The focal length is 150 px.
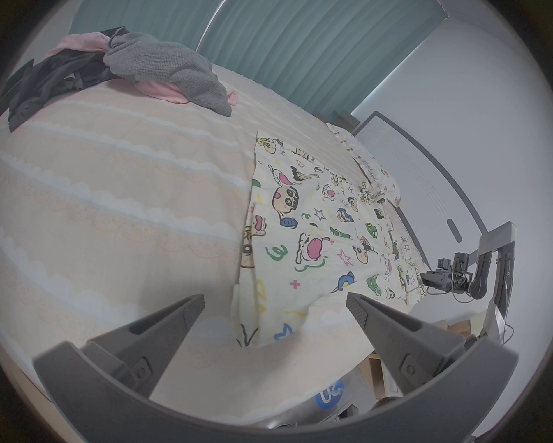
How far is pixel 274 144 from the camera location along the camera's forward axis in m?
0.284

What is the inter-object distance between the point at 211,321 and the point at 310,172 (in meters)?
0.307

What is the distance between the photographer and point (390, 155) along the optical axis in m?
0.982

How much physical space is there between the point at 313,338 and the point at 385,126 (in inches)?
64.07

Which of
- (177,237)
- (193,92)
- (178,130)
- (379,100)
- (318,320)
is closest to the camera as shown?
(177,237)

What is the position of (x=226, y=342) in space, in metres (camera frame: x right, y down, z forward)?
(-0.034, 0.084, 0.084)

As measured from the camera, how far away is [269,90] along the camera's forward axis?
85.1 cm

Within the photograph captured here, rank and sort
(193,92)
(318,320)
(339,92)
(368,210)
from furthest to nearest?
(339,92) > (368,210) > (193,92) > (318,320)

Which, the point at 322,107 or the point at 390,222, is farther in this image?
the point at 322,107

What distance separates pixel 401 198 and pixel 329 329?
3.862 ft

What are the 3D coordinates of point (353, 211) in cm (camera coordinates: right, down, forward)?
(19.0, -2.5, 34.8)

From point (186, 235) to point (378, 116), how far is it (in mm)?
1754

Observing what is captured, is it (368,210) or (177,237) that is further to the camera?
(368,210)

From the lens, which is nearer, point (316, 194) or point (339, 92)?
point (316, 194)

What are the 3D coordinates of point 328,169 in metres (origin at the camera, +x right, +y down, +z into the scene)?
(0.136, -0.136, 0.369)

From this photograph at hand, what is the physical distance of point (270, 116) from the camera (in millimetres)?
425

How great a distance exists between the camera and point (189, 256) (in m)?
0.104

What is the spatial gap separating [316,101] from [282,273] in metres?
1.821

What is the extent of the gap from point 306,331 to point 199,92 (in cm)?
41.9

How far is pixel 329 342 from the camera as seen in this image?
0.123 metres

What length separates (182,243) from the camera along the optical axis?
105mm

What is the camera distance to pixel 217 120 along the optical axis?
9.45 inches

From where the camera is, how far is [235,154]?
0.205 metres
